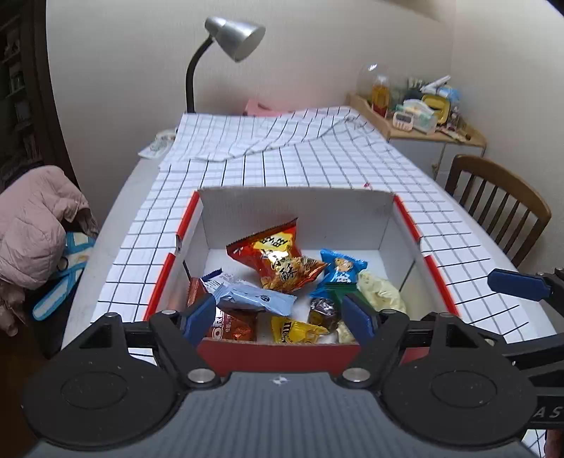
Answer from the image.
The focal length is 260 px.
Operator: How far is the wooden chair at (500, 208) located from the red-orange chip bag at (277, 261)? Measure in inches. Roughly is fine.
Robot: 38in
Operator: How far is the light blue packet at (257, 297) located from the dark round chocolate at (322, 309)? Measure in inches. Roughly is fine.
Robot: 3in
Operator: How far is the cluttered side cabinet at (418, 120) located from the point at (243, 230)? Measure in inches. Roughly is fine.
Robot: 34in
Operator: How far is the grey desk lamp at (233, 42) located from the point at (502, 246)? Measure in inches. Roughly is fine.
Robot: 48in
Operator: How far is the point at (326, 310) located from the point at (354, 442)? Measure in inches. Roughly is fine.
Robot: 10in
